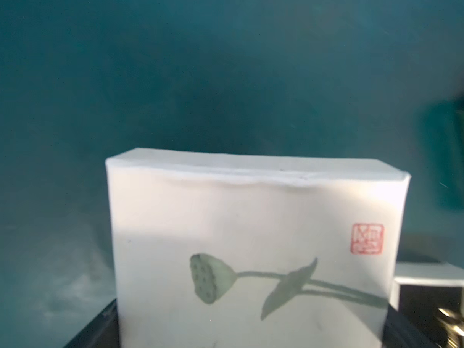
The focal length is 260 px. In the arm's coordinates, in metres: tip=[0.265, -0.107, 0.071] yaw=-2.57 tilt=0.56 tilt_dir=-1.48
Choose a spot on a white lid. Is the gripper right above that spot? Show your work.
White lid: at (255, 243)
Going straight down, the gripper lands at: (244, 295)
Offset right in the picture ≈ -0.006 m (measured parallel to the ground, though from here the point appears right of the landing spot)
Offset up in the picture ≈ 0.026 m
Picture right, in the arm's axes = (cos(yaw), sin(yaw)) = (cos(-2.57), sin(-2.57)) = (-0.841, -0.541)
Picture up, in the arm's axes = (-sin(yaw), cos(yaw)) = (0.541, -0.841)
Move = offset right · picture right + offset up · picture up = -0.006 · (-0.841, -0.541) + 0.026 · (0.541, -0.841) = (0.019, -0.019) m
Goal = tip + move = (0.265, -0.107) + (0.019, -0.019) = (0.284, -0.126) m
Distance to move = √(0.019² + (-0.019)²) = 0.027 m
Lined up (within 0.02 m)? 0.027 ≥ 0.02, so no
